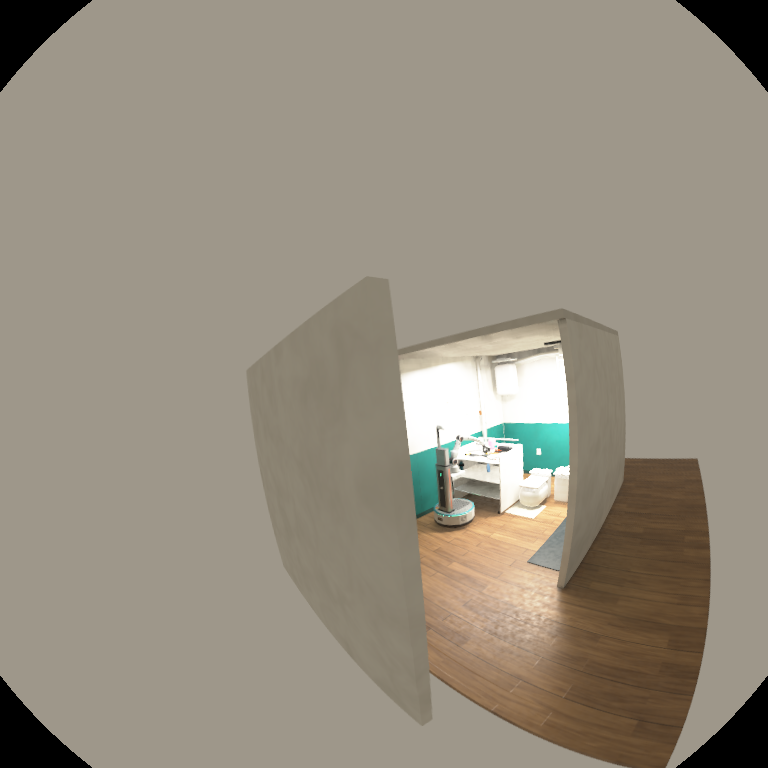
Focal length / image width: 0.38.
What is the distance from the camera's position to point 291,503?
2081 millimetres

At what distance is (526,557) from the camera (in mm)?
2737

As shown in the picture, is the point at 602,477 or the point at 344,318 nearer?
the point at 344,318

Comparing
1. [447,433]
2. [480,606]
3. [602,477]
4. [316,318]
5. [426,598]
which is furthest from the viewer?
[447,433]

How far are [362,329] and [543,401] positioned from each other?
17.315 feet

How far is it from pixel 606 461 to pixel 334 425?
134.32 inches

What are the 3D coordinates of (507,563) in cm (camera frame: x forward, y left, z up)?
(272.7, -143.9, -209.2)

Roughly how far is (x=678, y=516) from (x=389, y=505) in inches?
171.78

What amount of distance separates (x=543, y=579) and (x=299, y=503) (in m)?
2.610

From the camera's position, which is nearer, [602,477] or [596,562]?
[596,562]

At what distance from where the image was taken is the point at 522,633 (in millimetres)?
1617

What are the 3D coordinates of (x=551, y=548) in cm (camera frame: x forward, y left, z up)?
(273.2, -203.9, -200.3)

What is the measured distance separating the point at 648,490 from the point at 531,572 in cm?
283.5

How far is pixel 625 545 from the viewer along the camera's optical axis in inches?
87.35

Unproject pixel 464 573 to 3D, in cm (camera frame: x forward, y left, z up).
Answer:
(273.1, -91.5, -215.4)

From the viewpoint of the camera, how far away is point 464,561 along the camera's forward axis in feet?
9.753

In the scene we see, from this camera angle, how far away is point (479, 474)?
4.542 m

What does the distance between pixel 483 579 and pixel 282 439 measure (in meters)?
2.570

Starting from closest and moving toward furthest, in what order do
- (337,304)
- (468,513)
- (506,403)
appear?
(337,304)
(468,513)
(506,403)

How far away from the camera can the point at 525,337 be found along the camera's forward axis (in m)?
3.145

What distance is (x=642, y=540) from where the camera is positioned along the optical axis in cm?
214.3

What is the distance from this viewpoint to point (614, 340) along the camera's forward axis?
3.478m

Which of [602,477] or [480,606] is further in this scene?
[602,477]
